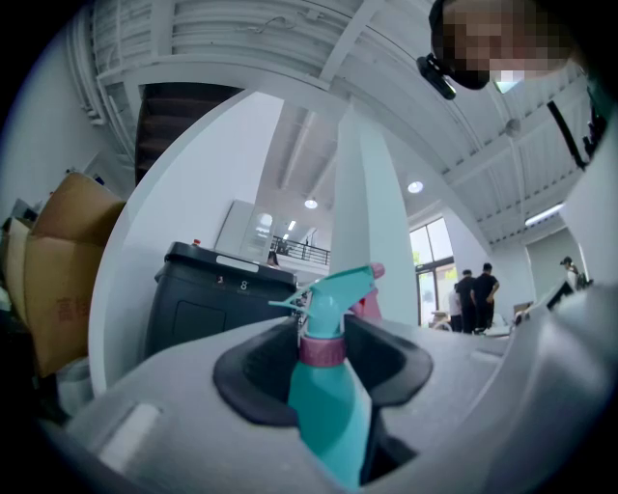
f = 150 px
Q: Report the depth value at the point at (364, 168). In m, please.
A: 0.49
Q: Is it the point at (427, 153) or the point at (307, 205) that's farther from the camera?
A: point at (307, 205)
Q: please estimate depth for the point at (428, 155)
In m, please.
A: 1.31
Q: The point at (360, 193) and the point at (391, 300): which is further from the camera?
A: point at (360, 193)
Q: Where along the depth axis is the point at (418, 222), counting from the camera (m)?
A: 5.79
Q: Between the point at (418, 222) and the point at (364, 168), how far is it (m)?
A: 7.03
